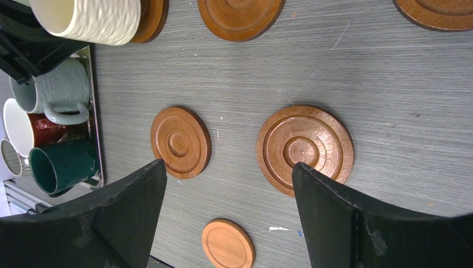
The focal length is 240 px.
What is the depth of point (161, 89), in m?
0.365
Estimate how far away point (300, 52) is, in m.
0.259
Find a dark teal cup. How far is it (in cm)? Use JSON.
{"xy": [63, 162], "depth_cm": 42.3}
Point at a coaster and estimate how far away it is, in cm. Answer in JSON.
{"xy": [304, 136], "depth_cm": 26.7}
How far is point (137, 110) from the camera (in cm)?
40.0
